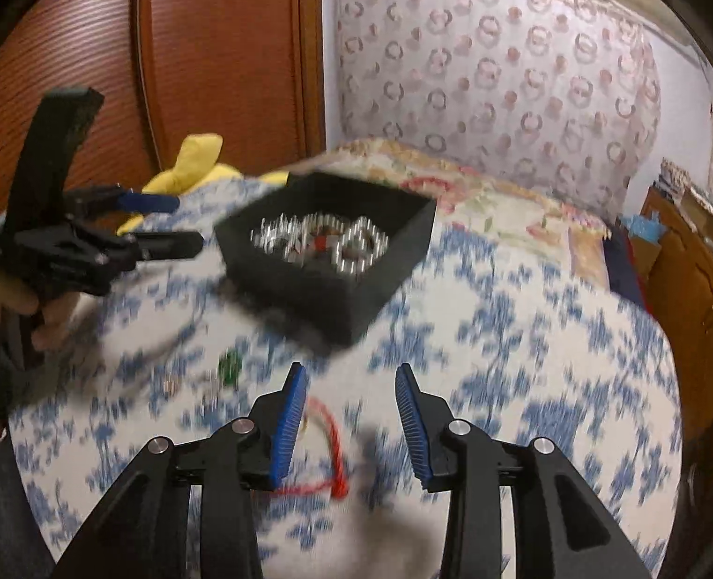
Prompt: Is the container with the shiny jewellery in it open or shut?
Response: It is open.

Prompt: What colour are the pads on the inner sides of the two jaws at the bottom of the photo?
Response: The pads on the jaws are blue.

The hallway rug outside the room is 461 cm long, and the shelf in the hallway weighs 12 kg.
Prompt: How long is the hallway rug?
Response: The hallway rug is 461 cm long.

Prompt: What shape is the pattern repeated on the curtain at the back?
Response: The curtain has a repeated pattern of rings.

Prompt: What depth does the camera see the point at column 255, row 343 at? A rough figure will do.
Response: About 186mm

